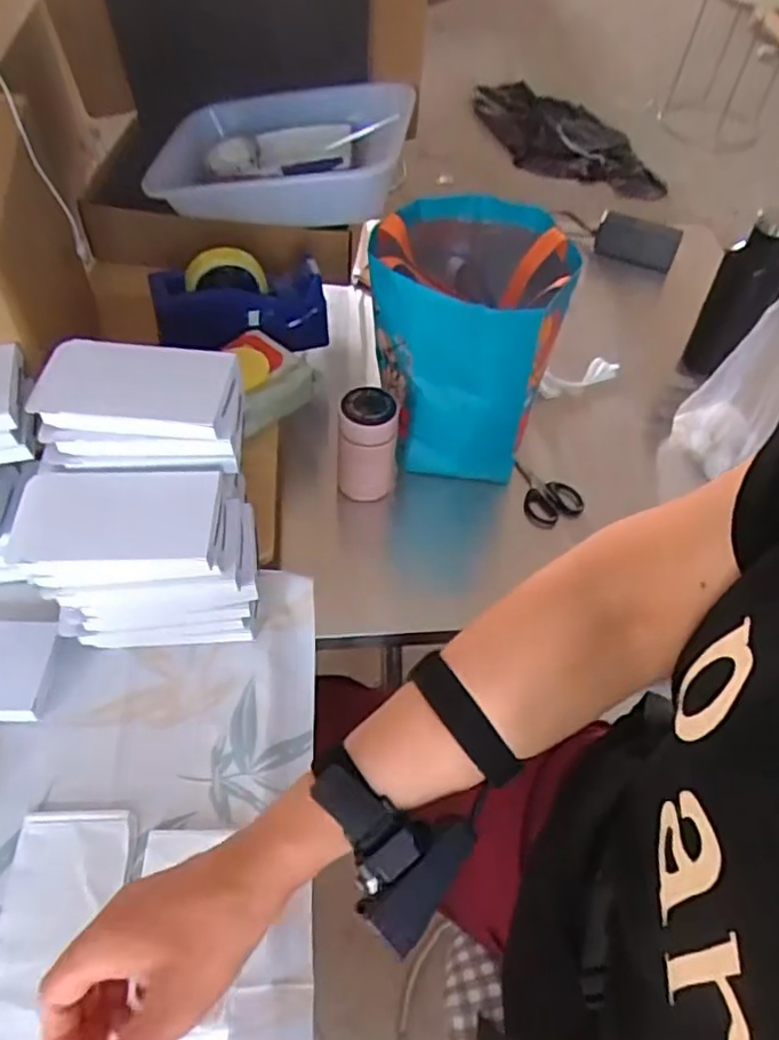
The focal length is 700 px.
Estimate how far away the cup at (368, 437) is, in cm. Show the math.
Endpoints: (369, 386), (366, 503)
Physical size ~ 12.9 cm
Apparent size = sqrt((369 - 366)**2 + (503 - 386)**2) = 117 px
Depth = focal length * physical size / apparent size = 700 * 12.9 / 117 = 77.2 cm
